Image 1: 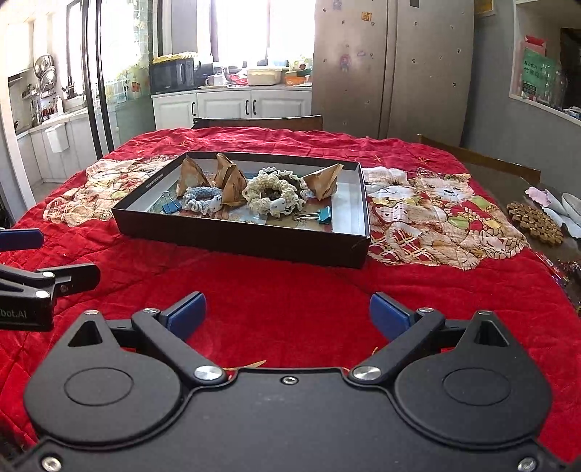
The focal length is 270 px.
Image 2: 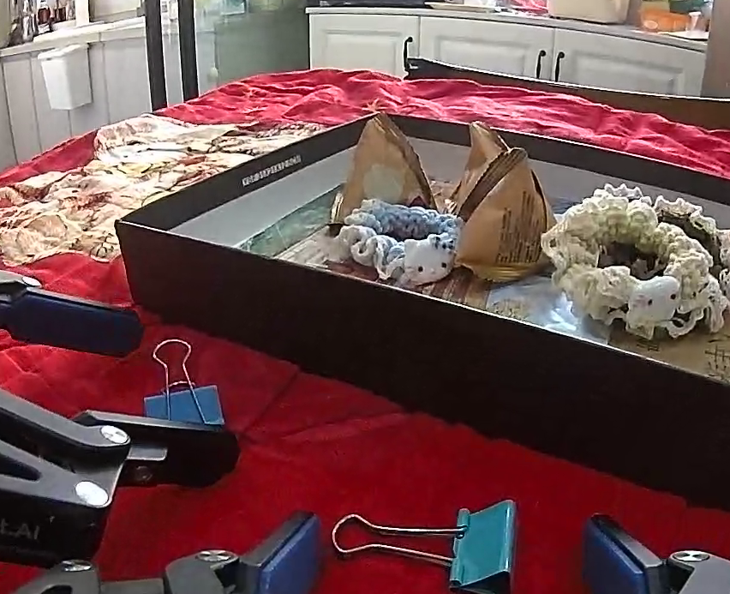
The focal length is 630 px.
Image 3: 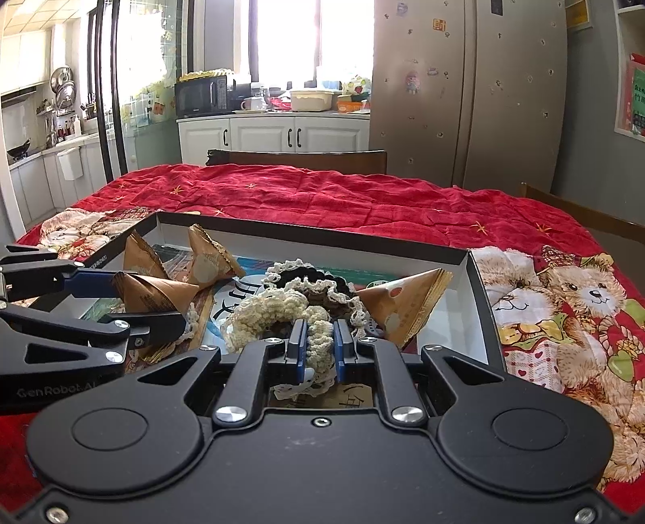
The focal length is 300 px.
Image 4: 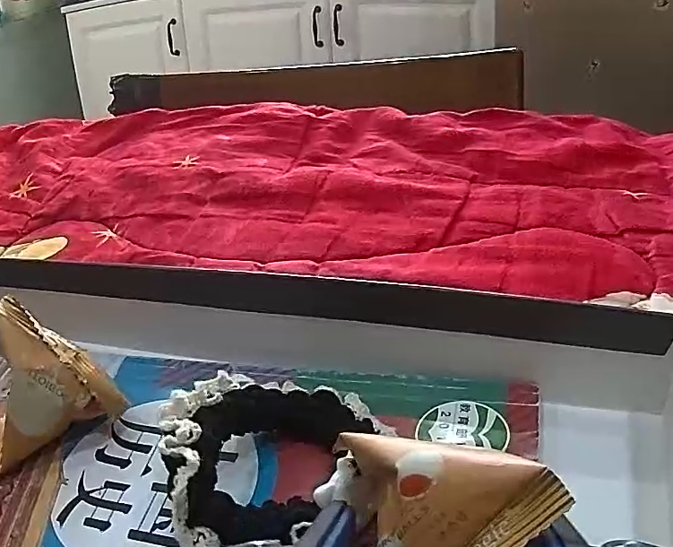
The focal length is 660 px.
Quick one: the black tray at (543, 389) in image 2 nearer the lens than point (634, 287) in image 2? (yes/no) Yes.
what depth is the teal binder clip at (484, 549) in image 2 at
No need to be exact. Approx. 15cm.
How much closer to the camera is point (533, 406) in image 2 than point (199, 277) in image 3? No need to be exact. 4cm.
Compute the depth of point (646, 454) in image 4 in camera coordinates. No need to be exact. Approx. 18cm.
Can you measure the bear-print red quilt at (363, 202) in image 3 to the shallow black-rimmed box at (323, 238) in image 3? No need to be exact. Approx. 18cm.
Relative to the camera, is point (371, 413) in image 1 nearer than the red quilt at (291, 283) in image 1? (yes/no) Yes.
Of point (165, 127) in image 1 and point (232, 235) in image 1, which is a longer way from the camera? Point (165, 127) in image 1.
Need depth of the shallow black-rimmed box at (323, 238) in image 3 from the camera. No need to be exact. Approx. 26cm.
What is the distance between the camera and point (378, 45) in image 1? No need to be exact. Approx. 114cm.
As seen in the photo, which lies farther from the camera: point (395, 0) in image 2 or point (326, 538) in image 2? Point (395, 0) in image 2.
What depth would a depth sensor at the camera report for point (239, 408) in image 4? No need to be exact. Approx. 19cm.
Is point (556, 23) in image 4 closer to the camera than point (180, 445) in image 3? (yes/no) No.
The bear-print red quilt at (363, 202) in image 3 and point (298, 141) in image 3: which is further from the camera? Point (298, 141) in image 3.
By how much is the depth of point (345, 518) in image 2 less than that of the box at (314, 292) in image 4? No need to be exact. 6cm.
